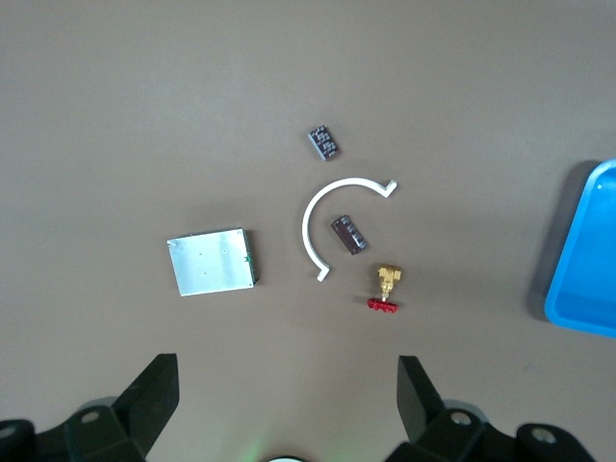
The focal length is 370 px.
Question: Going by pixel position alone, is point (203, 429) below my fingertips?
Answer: Yes.

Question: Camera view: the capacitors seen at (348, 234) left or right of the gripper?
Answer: Right.

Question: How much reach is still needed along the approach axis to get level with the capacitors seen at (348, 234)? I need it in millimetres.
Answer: 430 millimetres.

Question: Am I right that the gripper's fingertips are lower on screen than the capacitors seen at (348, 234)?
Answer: Yes.

